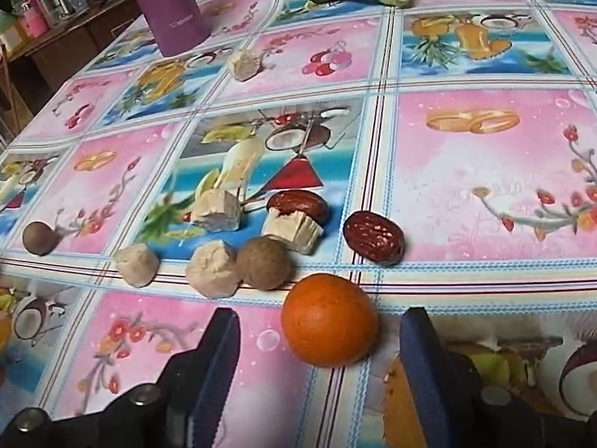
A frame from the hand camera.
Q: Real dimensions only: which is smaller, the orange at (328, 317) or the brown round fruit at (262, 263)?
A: the brown round fruit
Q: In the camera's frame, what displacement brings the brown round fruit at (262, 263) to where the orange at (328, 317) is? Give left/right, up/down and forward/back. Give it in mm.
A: 25 mm right, 13 mm down, 34 mm back
